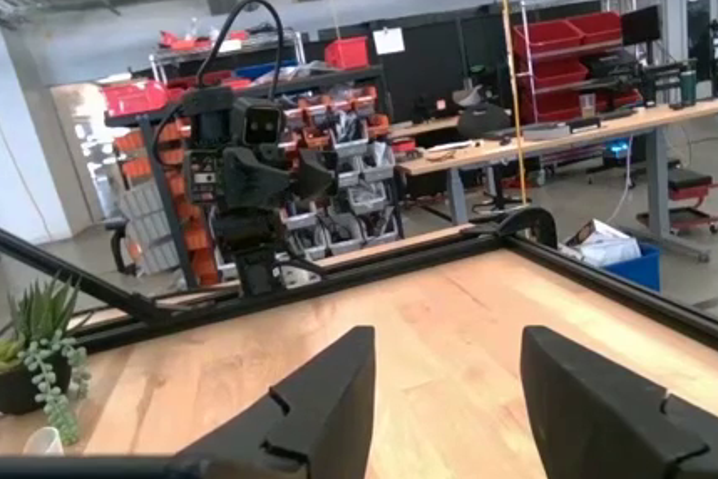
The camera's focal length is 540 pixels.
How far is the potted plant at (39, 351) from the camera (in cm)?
53.6
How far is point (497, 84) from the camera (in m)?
4.078
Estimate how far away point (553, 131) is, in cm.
252.0
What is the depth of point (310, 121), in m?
2.180
